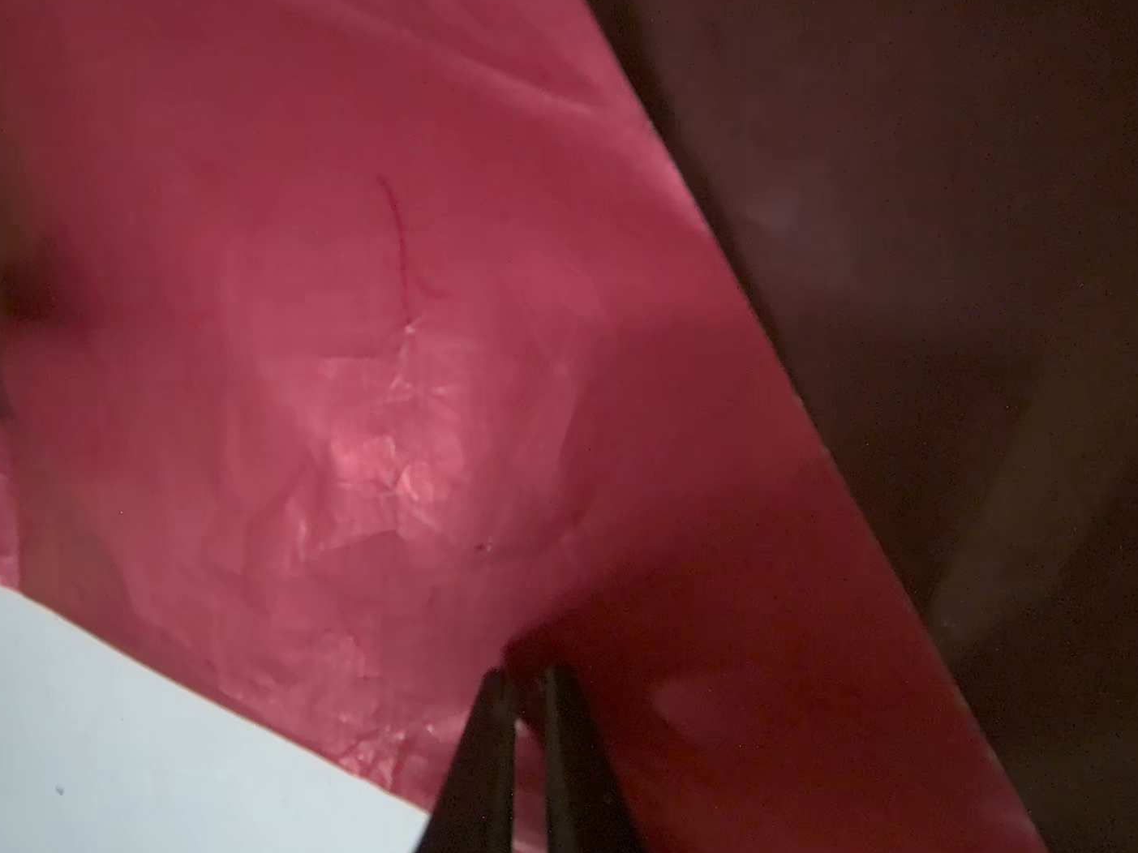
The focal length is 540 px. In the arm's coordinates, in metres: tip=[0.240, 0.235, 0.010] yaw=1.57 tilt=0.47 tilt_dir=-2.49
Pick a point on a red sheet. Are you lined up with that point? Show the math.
Red sheet: pixel (401, 428)
Going straight down, the gripper lands at: (522, 698)
Gap right in the picture ≈ -0.020 m
Gap up in the picture ≈ 0.044 m
Picture right, in the arm's axes = (cos(yaw), sin(yaw)) = (cos(1.57), sin(1.57)) = (0.001, 1.000)
Picture up, in the arm's axes = (-sin(yaw), cos(yaw)) = (-1.000, 0.001)
Move = gap right * picture right + gap up * picture up = -0.020 * (0.001, 1.000) + 0.044 * (-1.000, 0.001) = (-0.044, -0.020) m
New position = tip + move = (0.240, 0.235) + (-0.044, -0.020) = (0.196, 0.215) m
Distance to move = sqrt((-0.044)^2 + (-0.020)^2) = 0.048 m
Lined up (within 0.02 m)? 0.048 >= 0.02, so no
